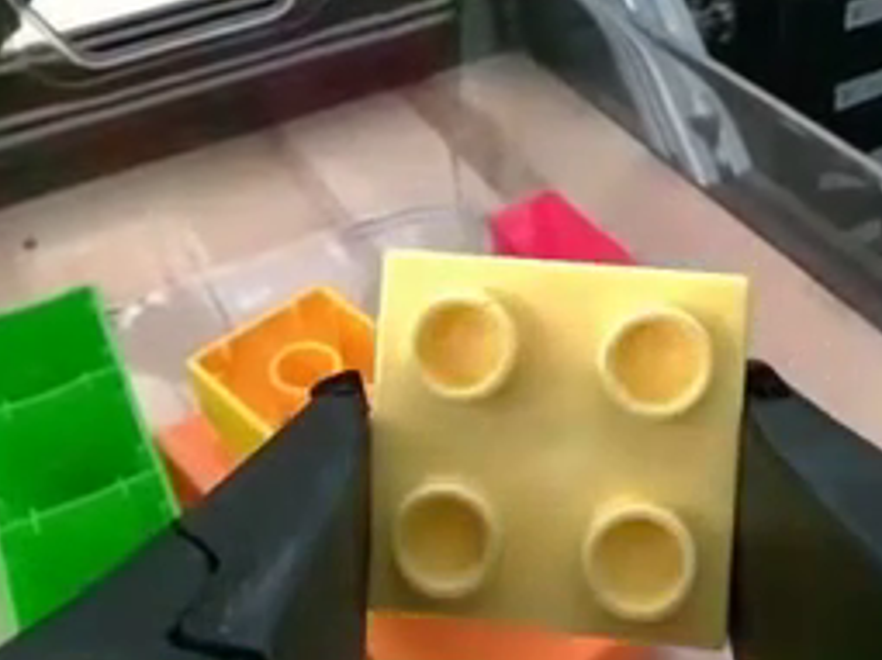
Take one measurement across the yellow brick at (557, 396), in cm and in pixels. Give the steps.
Physical span ≈ 3.2 cm
Opposite edges: (541, 626), (567, 260)
Span in pixels = sqrt((567 - 541)^2 + (626 - 260)^2) = 367 px
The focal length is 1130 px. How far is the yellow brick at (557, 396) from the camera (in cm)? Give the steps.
Distance from the camera = focal length * physical span / span in pixels = 1130 * 3.2 / 367 = 9.9 cm
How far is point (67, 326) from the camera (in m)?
0.236
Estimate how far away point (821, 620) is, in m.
0.077
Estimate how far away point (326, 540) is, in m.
0.075
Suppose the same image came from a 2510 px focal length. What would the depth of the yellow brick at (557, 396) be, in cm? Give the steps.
Distance from the camera = focal length * physical span / span in pixels = 2510 * 3.2 / 367 = 21.9 cm
